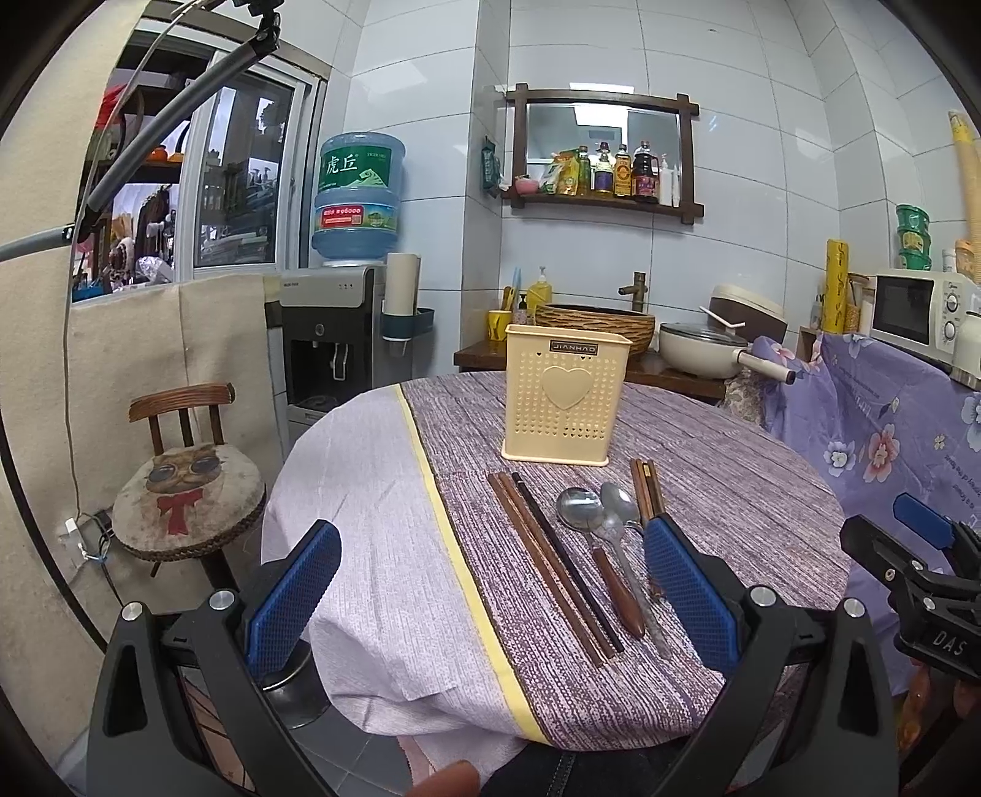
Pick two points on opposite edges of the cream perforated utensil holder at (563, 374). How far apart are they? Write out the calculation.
Actual size: about 13.0 cm
Opposite edges: (506, 391), (618, 400)
Size in pixels = sqrt((618 - 506)^2 + (400 - 391)^2) = 112 px
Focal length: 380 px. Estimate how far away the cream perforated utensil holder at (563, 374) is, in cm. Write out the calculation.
Distance from the camera = focal length * actual size / size in pixels = 380 * 13.0 / 112 = 44.1 cm
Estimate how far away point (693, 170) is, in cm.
106.5
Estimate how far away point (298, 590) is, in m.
0.077
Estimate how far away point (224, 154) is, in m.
0.686
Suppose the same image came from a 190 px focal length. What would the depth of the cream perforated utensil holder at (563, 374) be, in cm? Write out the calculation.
Distance from the camera = focal length * actual size / size in pixels = 190 * 13.0 / 112 = 22.1 cm
